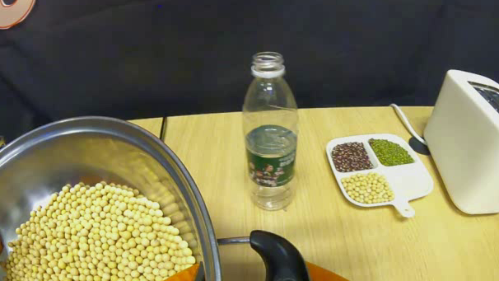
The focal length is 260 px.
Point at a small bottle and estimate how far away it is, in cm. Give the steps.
Position in the image: (271, 109)
Edge pixels: (243, 131), (297, 131)
Span in pixels = 297 - 243 = 54 px
Physical span ≈ 5.7 cm
Distance = focal length * physical span / span in pixels = 260 * 5.7 / 54 = 27.4 cm
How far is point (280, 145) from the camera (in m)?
0.268
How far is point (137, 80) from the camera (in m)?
0.552
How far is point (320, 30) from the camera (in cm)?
49.0
